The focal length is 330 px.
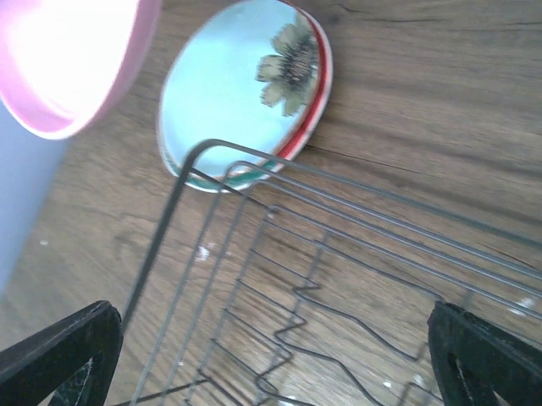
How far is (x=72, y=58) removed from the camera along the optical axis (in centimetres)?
22.2

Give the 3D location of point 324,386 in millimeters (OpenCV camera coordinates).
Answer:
(45, 151, 268)

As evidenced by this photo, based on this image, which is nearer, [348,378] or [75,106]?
[75,106]

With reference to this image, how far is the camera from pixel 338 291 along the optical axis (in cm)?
27.9

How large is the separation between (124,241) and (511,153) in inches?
16.33

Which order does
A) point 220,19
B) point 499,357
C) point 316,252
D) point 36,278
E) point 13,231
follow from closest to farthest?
point 499,357
point 316,252
point 220,19
point 36,278
point 13,231

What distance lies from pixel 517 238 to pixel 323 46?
0.720 ft

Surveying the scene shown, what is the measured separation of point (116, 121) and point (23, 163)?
21.3 cm

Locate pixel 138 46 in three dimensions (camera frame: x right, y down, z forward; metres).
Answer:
(-0.061, -0.074, 0.154)

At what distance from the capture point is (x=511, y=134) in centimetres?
24.2

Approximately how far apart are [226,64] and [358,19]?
0.476ft

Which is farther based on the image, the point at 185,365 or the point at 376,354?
the point at 185,365

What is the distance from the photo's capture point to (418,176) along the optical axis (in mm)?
267

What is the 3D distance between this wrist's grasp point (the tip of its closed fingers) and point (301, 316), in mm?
207

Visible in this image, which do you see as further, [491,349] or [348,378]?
[348,378]

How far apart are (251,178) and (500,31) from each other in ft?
0.773

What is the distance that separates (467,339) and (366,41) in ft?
1.008

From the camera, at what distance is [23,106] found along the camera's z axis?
21.3 centimetres

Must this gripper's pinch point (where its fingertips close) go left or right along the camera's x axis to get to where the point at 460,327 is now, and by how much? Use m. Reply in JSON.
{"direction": "right", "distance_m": 0.044}

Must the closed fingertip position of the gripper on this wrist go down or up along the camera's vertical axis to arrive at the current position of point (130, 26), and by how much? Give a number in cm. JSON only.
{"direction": "up", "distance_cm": 11.2}

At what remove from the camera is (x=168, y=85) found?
0.387 meters

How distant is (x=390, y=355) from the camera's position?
250 mm

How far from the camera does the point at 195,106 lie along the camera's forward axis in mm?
373

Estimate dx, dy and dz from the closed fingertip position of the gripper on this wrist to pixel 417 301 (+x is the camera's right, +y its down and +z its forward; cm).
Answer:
(11.0, 4.0, 15.4)

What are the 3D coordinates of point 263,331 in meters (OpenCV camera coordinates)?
(-0.005, 0.119, 0.304)

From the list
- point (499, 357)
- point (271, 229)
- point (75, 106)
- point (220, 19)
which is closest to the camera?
point (499, 357)

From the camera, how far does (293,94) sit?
31.1 cm
